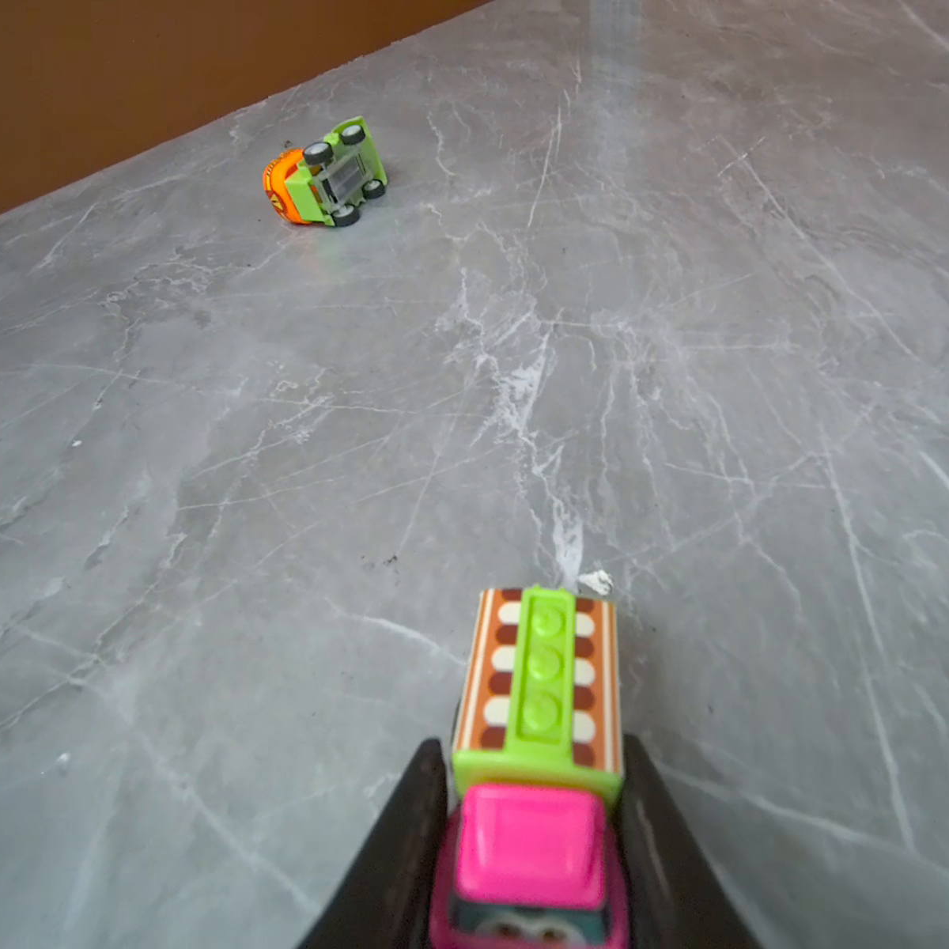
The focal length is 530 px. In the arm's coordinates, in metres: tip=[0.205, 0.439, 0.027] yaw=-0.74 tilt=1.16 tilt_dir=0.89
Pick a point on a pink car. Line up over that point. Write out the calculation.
Pink car: pixel (531, 855)
Where the gripper would land: (522, 762)
Error right in the picture ≈ 0.004 m
Error up in the picture ≈ -0.014 m
Picture right, in the arm's axes = (cos(yaw), sin(yaw)) = (cos(-0.74), sin(-0.74)) = (0.738, -0.674)
Picture up, in the arm's axes = (-sin(yaw), cos(yaw)) = (0.674, 0.738)
Move = error right · picture right + error up · picture up = 0.004 · (0.738, -0.674) + (-0.014) · (0.674, 0.738) = (-0.006, -0.013) m
Goal = tip + move = (0.205, 0.439) + (-0.006, -0.013) = (0.199, 0.426) m
Distance to move = √((-0.006)² + (-0.013)²) = 0.014 m
Lined up to begin with (within 0.02 m)? 0.014 < 0.02, so yes
